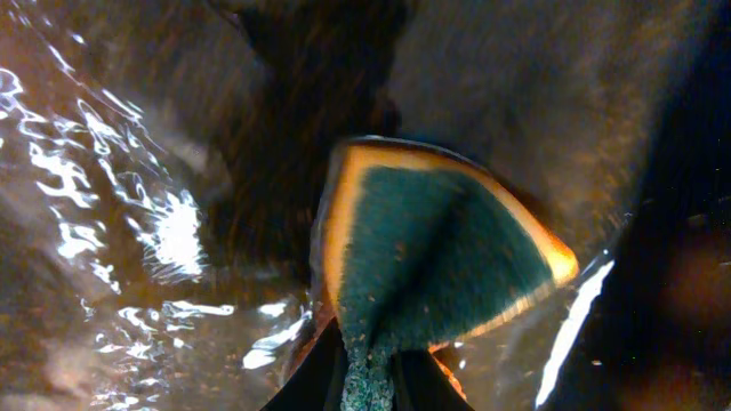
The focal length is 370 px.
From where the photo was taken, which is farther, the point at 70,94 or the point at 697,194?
the point at 697,194

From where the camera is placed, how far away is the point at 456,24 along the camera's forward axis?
0.076m

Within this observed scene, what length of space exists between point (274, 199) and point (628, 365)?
0.391ft

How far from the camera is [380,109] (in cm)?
7.8

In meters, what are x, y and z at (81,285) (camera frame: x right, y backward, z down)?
(-0.071, -0.091, 0.020)

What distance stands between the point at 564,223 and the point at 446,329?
41 mm

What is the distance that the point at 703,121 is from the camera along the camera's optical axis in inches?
3.56

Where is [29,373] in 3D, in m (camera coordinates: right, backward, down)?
(-0.092, -0.100, 0.045)

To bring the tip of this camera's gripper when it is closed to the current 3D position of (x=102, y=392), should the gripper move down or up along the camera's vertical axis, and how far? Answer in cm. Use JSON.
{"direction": "down", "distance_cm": 1.9}

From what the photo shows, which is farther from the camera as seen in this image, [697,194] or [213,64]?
[697,194]

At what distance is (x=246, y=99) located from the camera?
7.8cm

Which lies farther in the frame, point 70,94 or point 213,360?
point 213,360

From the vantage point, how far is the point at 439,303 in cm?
8.1

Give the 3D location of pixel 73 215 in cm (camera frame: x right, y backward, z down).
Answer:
(-6.8, -8.4, 0.2)

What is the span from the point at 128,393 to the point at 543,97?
135mm

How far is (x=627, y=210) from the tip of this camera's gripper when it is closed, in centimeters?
7.6

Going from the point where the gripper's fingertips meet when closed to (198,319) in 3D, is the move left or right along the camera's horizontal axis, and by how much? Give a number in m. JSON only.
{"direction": "left", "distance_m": 0.042}

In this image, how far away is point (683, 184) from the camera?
97 mm

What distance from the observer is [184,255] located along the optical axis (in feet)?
0.297

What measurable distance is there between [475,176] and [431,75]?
2.4cm

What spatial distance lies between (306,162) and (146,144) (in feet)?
0.113

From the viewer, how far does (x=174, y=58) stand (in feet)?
0.241

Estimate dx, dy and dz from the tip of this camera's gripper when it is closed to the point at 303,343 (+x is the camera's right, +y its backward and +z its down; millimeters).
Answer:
(-17, -4, 3)

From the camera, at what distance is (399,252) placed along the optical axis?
0.080m

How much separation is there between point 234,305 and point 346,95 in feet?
0.191
